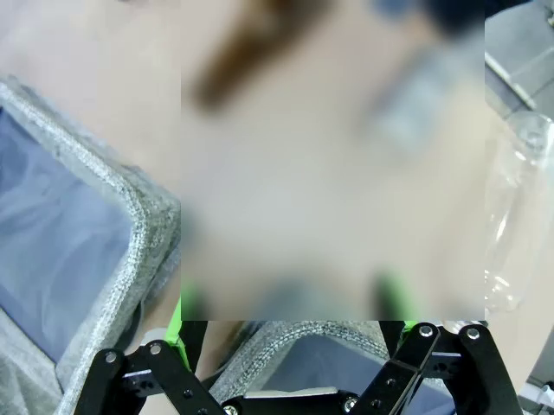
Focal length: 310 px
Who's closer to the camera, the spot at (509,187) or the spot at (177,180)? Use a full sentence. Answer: From the camera's viewpoint, the closer of the spot at (509,187) and the spot at (177,180) is the spot at (177,180).
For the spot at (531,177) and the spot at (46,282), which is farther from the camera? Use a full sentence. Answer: Between the spot at (531,177) and the spot at (46,282), the more distant from the lens is the spot at (531,177).
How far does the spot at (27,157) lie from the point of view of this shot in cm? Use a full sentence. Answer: The spot at (27,157) lies at roughly 22.4 centimeters from the camera.
